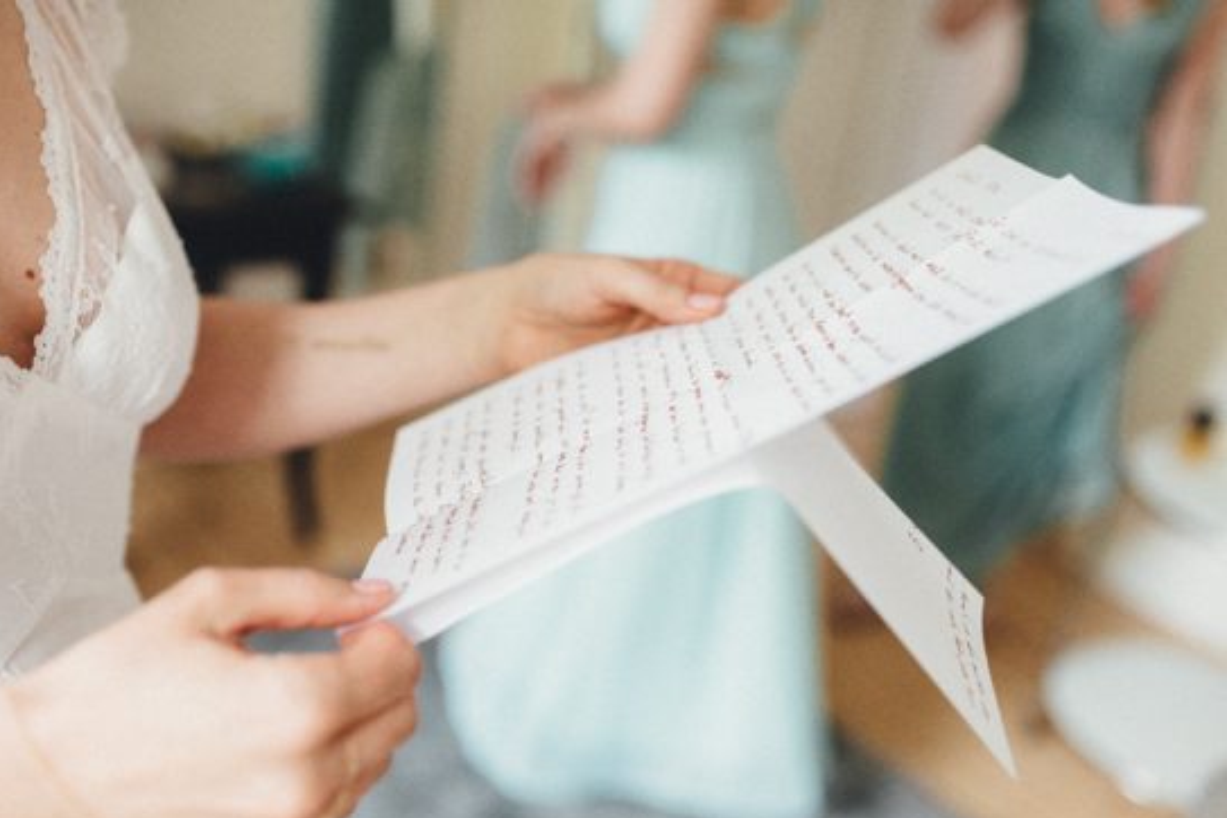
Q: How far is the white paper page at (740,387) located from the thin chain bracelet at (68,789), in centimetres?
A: 23.3 centimetres
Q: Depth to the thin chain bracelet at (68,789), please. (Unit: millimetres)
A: 517 millimetres
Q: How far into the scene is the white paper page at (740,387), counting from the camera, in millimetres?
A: 576 millimetres
